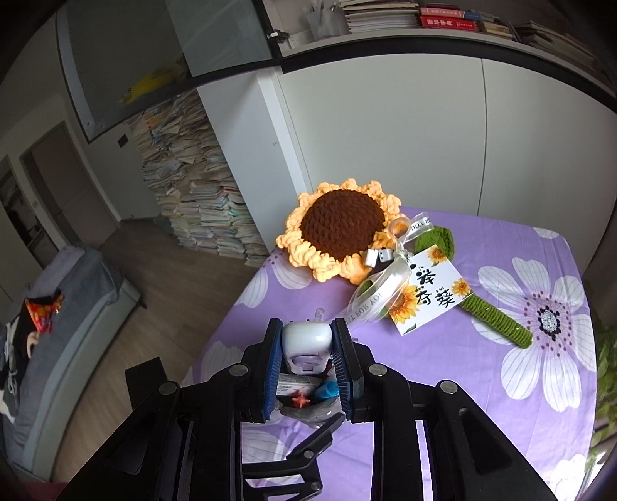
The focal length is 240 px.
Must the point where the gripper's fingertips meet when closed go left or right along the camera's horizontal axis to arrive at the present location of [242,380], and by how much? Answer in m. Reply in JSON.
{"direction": "left", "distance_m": 0.023}

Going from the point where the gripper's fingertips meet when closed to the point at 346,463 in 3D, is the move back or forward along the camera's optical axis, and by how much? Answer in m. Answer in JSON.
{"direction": "forward", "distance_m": 0.041}

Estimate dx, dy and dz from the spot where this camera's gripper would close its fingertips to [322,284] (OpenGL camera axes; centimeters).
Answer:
(2.2, 0.5, -21.9)

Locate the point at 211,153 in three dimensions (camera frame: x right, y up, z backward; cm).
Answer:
(-37.1, 42.9, -80.8)

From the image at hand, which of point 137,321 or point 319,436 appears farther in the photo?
point 137,321

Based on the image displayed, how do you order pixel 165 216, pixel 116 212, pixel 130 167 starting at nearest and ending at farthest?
1. pixel 165 216
2. pixel 130 167
3. pixel 116 212

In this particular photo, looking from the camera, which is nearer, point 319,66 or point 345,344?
point 345,344

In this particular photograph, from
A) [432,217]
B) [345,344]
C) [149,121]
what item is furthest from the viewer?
[149,121]

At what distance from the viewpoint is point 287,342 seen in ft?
0.352

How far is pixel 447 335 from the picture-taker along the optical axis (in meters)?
0.238

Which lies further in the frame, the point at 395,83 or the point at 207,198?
the point at 207,198

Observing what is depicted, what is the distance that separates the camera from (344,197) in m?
0.341

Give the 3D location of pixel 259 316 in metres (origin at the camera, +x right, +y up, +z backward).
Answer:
(-0.068, -0.077, -0.334)

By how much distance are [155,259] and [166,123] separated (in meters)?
1.150

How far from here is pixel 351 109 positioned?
1.617ft

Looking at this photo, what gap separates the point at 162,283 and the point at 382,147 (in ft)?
4.841

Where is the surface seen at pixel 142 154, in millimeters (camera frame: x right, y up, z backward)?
(-922, 616, -1004)

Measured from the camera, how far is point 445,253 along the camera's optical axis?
0.309m

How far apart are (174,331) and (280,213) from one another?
2.677 feet

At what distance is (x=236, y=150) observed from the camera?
65.8 centimetres

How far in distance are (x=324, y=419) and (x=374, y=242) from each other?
0.230 meters

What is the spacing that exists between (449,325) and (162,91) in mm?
551

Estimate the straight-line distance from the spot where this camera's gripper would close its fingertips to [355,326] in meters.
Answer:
0.167

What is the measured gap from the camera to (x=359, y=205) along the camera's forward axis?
331mm

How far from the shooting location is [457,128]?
405 millimetres

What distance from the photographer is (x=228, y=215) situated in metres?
1.073

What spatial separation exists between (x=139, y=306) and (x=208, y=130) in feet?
3.908
